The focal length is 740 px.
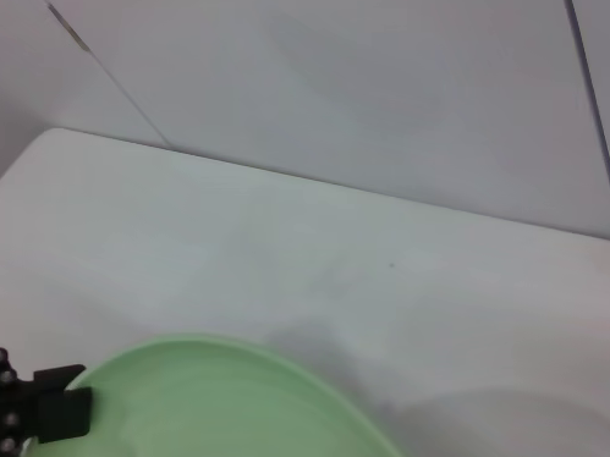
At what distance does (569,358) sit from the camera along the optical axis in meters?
0.39

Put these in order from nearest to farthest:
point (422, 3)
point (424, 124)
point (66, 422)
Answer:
point (66, 422) < point (422, 3) < point (424, 124)

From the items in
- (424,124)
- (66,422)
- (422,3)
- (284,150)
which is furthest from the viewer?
(284,150)

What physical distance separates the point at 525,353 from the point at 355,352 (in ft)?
0.33

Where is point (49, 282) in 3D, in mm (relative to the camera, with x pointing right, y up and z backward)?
(-218, -46, -629)

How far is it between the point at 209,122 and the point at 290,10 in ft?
0.63

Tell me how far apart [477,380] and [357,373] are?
7.1 centimetres

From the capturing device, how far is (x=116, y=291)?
583mm

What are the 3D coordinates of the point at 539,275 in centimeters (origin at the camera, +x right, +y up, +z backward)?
(13.3, -2.7, -42.6)

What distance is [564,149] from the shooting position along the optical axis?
37.6cm

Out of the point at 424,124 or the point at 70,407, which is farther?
the point at 424,124

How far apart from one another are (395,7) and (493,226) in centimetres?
16.6

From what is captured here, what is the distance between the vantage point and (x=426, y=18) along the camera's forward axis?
34.8 centimetres

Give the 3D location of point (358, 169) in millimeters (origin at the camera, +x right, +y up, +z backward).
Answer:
(37, 41, -507)

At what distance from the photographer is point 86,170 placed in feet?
2.34

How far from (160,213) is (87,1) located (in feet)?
0.60

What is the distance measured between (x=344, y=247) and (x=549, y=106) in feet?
0.61

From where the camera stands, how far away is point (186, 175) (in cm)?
63.5

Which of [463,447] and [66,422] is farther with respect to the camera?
[463,447]

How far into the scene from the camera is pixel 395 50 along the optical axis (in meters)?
0.38

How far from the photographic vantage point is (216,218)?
0.58 meters

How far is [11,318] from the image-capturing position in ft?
2.04
